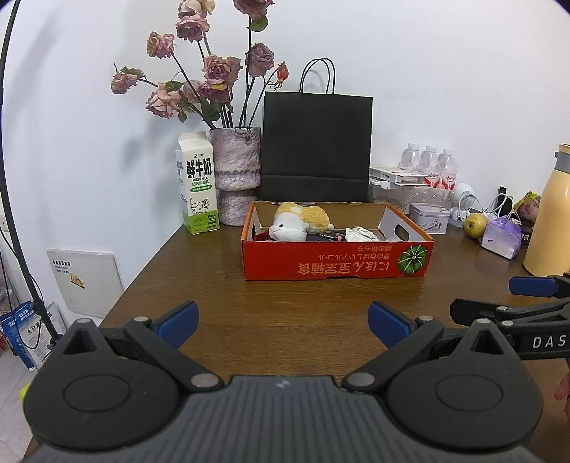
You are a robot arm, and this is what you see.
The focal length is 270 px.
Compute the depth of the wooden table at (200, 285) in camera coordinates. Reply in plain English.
Along the camera's viewing axis, the wooden table at (200, 285) is 410 mm out.
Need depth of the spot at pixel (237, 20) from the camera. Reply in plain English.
The distance between the lens and the spot at pixel (237, 20) is 537 mm.
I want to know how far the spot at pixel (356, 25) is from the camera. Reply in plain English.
From the lens, the spot at pixel (356, 25) is about 539 mm away.
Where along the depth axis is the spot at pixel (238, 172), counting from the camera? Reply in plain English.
From the look of it, the spot at pixel (238, 172) is 588 mm from the camera.
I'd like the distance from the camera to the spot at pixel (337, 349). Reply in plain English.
The spot at pixel (337, 349) is at a depth of 289 mm.
